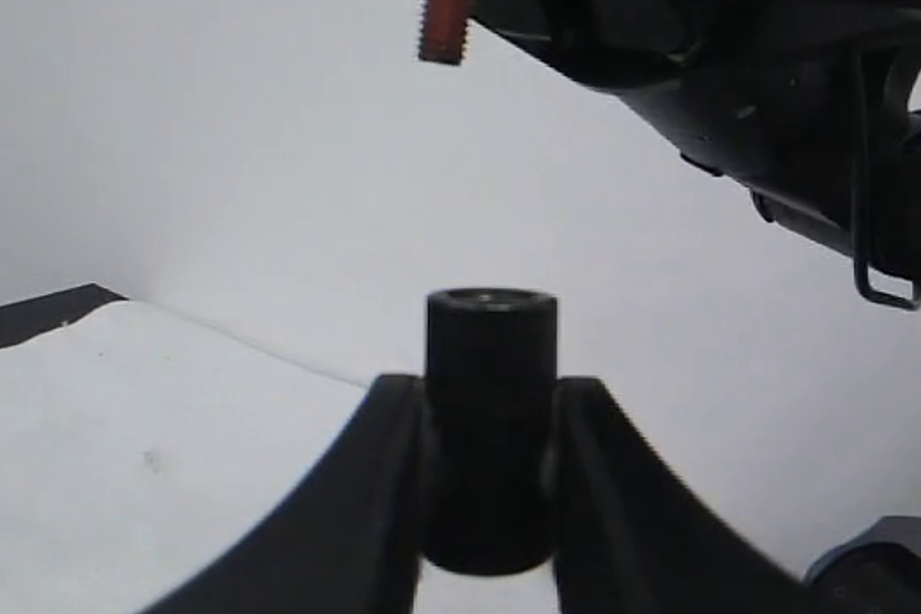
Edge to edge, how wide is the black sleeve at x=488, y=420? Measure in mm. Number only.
14

